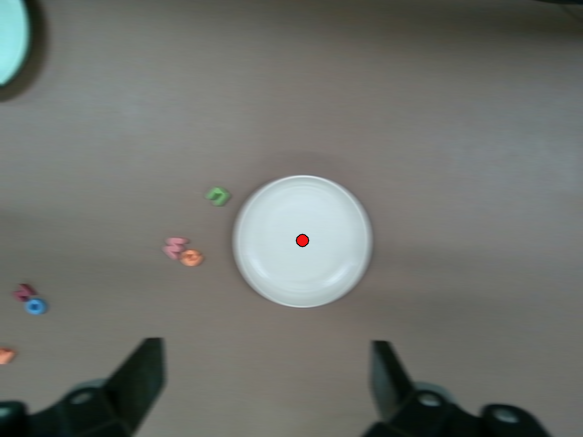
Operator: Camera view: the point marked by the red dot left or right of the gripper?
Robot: right
